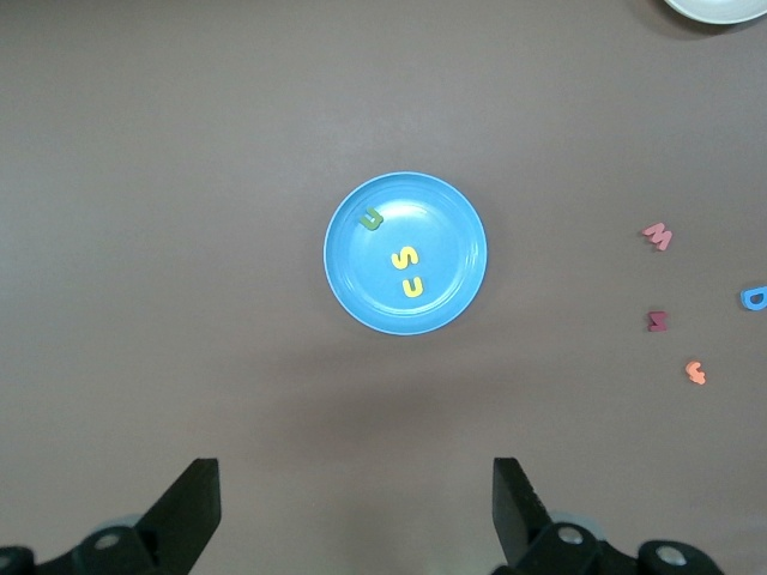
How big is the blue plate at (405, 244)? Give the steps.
Actual size ≈ 19.6 cm
Edges: (405, 173), (405, 334)
Size in the image = 334 - 173 = 161 px
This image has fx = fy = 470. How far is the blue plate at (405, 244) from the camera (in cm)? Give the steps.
Distance from the camera = focal length · actual size / size in the image = 470 · 19.6 / 161 = 57.2 cm
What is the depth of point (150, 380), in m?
0.61
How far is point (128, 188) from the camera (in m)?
0.57
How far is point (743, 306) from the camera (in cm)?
59.4
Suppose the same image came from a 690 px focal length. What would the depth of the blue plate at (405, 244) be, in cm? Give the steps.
Distance from the camera = focal length · actual size / size in the image = 690 · 19.6 / 161 = 84.0 cm
